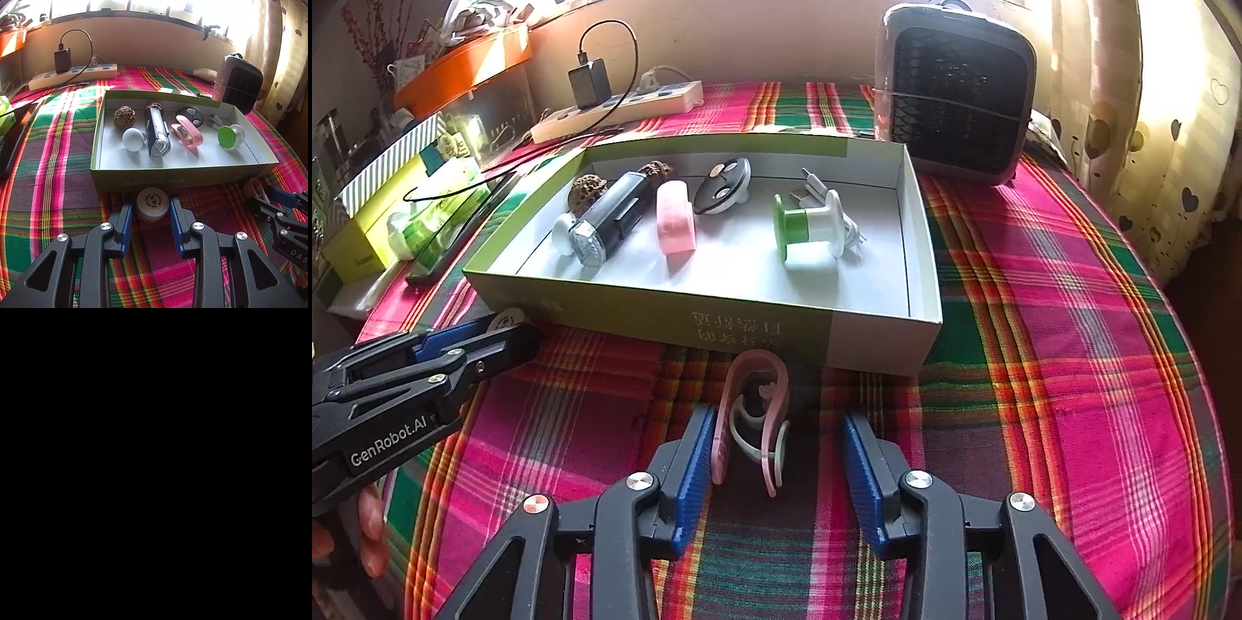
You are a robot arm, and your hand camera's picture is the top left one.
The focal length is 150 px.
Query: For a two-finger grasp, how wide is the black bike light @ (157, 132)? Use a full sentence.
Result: To grasp the black bike light @ (157, 132), the gripper must open about 0.025 metres.
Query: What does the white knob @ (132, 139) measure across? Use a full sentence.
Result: The white knob @ (132, 139) is roughly 0.025 metres across.
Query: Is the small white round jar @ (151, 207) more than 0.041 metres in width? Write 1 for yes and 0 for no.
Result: 0
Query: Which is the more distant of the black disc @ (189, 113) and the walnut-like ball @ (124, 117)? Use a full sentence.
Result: Of the black disc @ (189, 113) and the walnut-like ball @ (124, 117), the camera is farther from the black disc.
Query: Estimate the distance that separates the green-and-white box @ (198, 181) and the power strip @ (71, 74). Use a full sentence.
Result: The segment joining the green-and-white box @ (198, 181) and the power strip @ (71, 74) has a length of 0.368 metres.
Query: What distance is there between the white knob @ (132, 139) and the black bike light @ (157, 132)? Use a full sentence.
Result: distance from the white knob @ (132, 139) to the black bike light @ (157, 132) is roughly 0.027 metres
